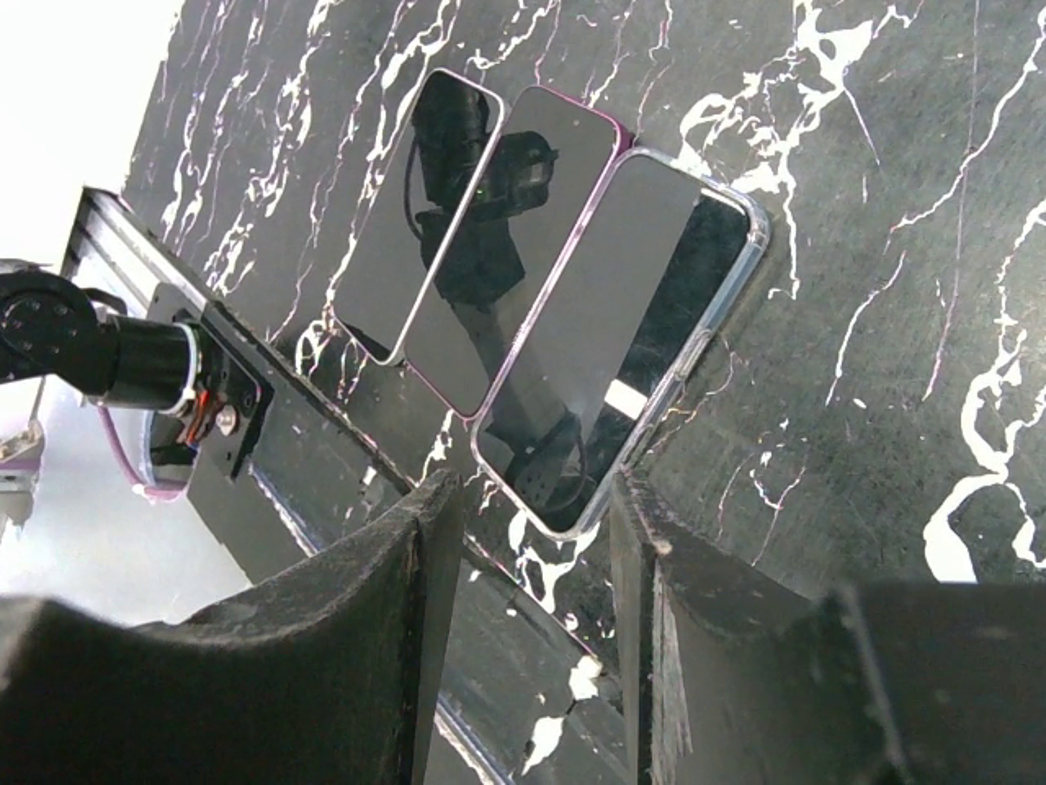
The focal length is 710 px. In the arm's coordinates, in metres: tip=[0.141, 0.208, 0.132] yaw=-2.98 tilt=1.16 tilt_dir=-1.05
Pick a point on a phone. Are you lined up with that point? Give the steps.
Phone: at (648, 278)
Spot straight below the gripper: (768, 493)
Error right in the image ~ -0.039 m
Error up in the image ~ 0.082 m
Image right, in the arm's axes = (cos(yaw), sin(yaw)) = (cos(-2.98), sin(-2.98)) = (-0.987, -0.161)
Image up, in the arm's axes = (-sin(yaw), cos(yaw)) = (0.161, -0.987)
Move = error right * image right + error up * image up = -0.039 * (-0.987, -0.161) + 0.082 * (0.161, -0.987) = (0.052, -0.075) m
Goal = tip + move = (0.141, 0.208) + (0.052, -0.075) = (0.193, 0.133) m
Length of the move = sqrt(0.052**2 + (-0.075)**2) = 0.091 m
Lined up (within 0.02 m)? 0.091 >= 0.02, so no
